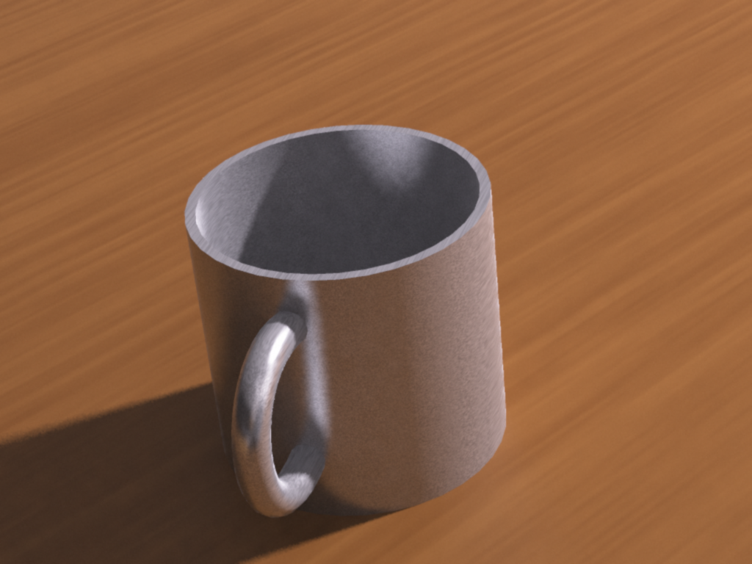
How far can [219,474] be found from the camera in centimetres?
52.8

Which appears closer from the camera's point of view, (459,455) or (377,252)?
(459,455)

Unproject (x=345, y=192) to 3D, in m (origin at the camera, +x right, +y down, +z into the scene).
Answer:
(-0.009, -0.026, 0.544)

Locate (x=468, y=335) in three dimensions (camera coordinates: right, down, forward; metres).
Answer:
(0.025, 0.014, 0.494)

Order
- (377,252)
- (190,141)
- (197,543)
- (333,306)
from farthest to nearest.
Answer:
(190,141)
(377,252)
(197,543)
(333,306)

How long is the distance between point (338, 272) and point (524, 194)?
111 mm

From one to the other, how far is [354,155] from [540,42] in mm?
231

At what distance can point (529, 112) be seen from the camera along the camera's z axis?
69.7cm

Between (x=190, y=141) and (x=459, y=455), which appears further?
(x=190, y=141)

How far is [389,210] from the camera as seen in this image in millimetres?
545

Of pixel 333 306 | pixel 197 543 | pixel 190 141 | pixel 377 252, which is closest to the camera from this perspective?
pixel 333 306

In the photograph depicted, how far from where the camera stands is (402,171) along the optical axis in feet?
1.758

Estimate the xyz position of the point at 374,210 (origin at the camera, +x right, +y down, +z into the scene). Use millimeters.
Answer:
(-1, -21, 547)

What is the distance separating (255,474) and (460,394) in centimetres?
6.9

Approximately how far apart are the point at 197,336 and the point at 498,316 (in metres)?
0.119

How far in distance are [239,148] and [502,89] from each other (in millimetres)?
106

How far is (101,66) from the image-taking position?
2.516 ft

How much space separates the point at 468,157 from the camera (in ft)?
1.682

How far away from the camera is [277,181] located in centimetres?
53.6

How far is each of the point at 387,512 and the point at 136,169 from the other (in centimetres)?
23.0

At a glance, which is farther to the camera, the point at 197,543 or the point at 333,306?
the point at 197,543

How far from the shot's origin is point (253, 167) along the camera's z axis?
1.736 ft

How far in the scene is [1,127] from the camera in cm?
72.8
